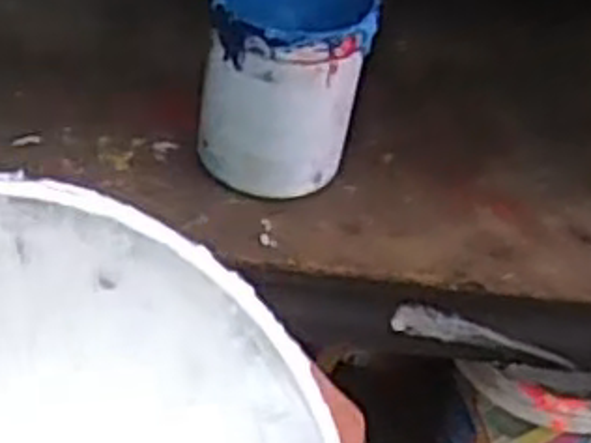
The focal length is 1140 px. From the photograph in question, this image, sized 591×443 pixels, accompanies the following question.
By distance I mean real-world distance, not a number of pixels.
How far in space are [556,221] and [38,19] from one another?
30.7cm

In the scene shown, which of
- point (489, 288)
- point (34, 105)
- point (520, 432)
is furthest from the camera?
point (520, 432)

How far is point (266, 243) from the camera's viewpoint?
1.745 feet

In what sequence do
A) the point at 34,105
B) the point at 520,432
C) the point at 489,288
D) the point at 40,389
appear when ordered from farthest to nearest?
the point at 520,432 > the point at 34,105 > the point at 489,288 > the point at 40,389

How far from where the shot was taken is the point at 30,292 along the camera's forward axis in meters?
0.278

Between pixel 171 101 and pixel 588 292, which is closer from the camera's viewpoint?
pixel 588 292

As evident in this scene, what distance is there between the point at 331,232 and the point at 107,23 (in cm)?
20.9

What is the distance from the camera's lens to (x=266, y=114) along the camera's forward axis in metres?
0.521

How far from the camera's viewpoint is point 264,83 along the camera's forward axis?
511 millimetres

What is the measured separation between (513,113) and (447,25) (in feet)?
0.289

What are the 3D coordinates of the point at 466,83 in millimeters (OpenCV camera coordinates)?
(97, -78, 662)

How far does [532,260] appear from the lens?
549 millimetres

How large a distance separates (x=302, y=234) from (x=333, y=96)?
65mm

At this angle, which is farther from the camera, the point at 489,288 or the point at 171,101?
the point at 171,101

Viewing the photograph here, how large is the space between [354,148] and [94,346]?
34.3cm

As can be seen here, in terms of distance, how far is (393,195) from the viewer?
0.573 m

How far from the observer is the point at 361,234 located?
1.783ft

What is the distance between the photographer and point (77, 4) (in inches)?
26.23

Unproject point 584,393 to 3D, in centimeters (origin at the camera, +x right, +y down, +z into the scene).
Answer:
(15.7, 9.4, 62.6)

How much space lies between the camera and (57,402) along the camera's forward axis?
27.4 cm

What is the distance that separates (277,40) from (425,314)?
0.490ft

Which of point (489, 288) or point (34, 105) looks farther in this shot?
point (34, 105)

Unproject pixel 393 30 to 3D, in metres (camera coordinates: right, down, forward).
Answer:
(0.058, -0.113, 0.692)
